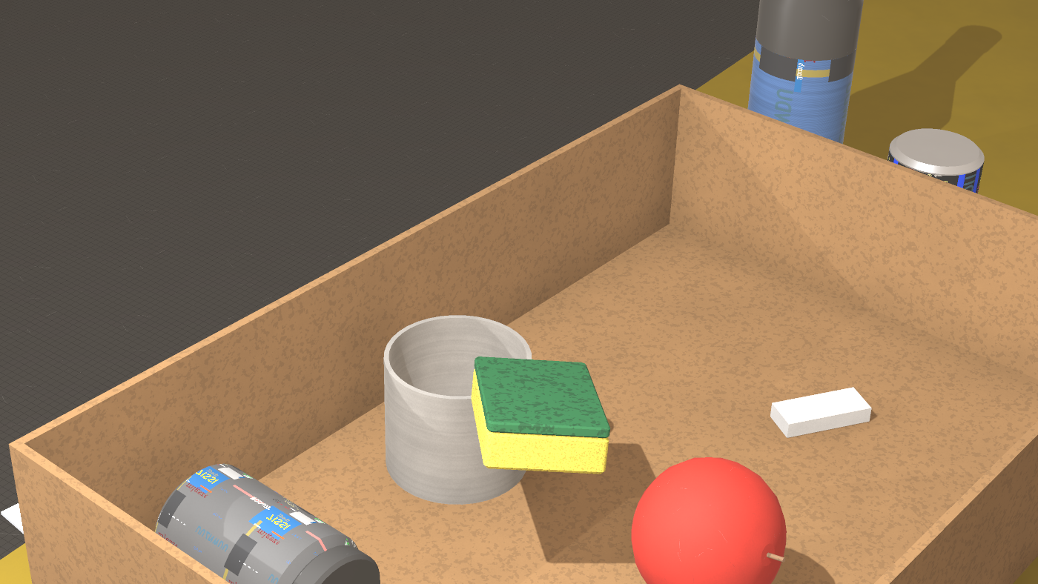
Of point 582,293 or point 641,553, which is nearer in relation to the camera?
point 641,553

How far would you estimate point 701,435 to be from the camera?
1.103 metres

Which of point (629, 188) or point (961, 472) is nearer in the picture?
point (961, 472)

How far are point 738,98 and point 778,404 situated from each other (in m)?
0.494

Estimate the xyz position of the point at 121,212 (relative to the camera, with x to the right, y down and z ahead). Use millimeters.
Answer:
(-646, -129, 2753)

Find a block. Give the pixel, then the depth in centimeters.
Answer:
(820,412), 110.7 centimeters

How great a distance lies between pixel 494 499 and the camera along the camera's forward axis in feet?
3.421

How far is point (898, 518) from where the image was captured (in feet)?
3.404

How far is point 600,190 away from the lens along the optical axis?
1.236 metres

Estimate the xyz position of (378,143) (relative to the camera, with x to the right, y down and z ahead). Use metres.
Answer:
(-0.247, -0.261, 2.982)

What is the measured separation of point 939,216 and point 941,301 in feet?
0.212

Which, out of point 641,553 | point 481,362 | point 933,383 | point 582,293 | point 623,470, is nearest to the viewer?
point 641,553

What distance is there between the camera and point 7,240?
8.757ft

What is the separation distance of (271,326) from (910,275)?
1.537 ft

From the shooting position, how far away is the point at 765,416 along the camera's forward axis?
1.122 meters

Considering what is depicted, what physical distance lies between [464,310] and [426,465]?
0.163m

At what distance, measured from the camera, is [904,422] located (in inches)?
44.16

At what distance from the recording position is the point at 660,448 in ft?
3.576

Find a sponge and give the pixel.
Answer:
(539, 416)
